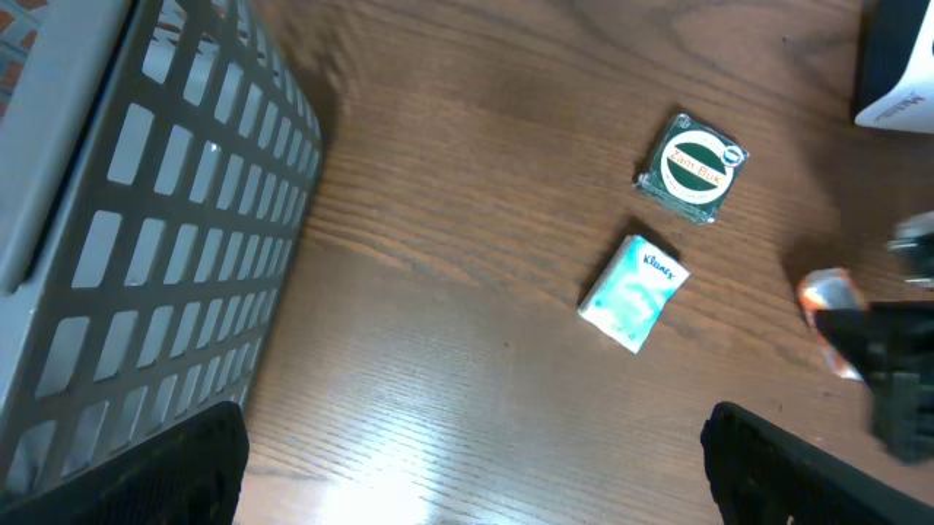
> Tell me the along-axis distance from the gripper's tips to the dark green round-labelled Zam-Buk tin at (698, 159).
A. 13.9 centimeters
B. 28.7 centimeters
B. 28.7 centimeters
> Side offset from my fingertips to the dark green round-labelled Zam-Buk tin?
A. 17.3 centimeters right
B. 17.3 centimeters left
A. 17.3 centimeters right
> To get the tool pointing straight at the grey lattice-walled plastic basket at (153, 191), which way do I go and by how much?
A. 11.7 centimeters left, then 1.9 centimeters up
B. 11.7 centimeters right, then 1.9 centimeters up
A. 11.7 centimeters left, then 1.9 centimeters up
> Find the left/right offset of the mint wipes pack relative to the tips of the gripper.
A. 12.7 centimeters left
B. 12.7 centimeters right
B. 12.7 centimeters right
